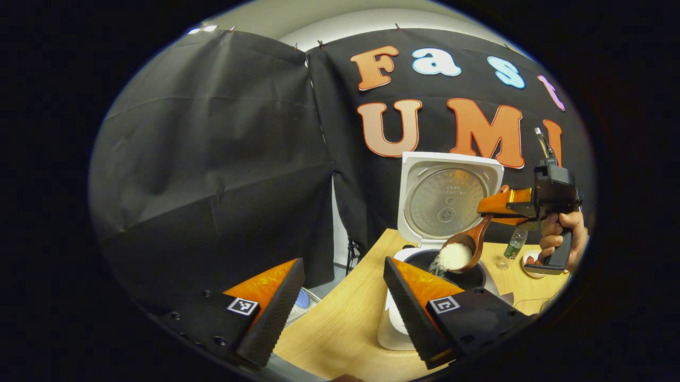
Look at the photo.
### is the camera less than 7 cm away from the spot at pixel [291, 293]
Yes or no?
no

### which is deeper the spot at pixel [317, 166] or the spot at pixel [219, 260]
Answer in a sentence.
Of the two, the spot at pixel [317, 166] and the spot at pixel [219, 260], the farther is the spot at pixel [317, 166].

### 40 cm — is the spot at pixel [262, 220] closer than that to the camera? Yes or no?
no

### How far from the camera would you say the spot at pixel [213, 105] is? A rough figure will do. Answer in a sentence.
The distance between the lens and the spot at pixel [213, 105] is 37 cm.

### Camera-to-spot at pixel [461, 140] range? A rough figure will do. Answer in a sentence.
The camera's distance to the spot at pixel [461, 140] comes out to 52 cm.

